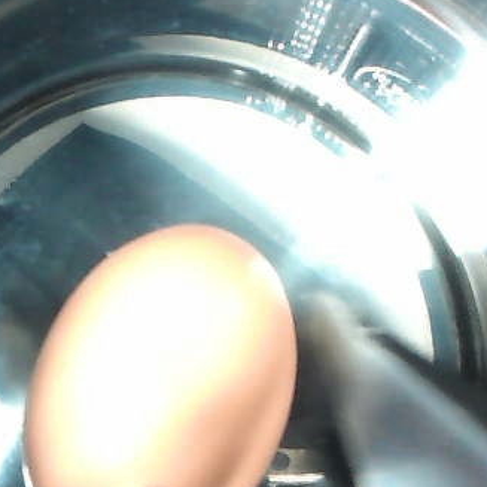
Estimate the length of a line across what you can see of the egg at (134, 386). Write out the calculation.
True size ≈ 4.5 cm
Edges: (27, 402), (295, 364)
Apparent size = √((295 - 27)² + (402 - 364)²) = 271 px
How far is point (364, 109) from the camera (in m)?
0.160
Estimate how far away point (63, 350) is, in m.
0.110
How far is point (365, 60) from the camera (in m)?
0.156
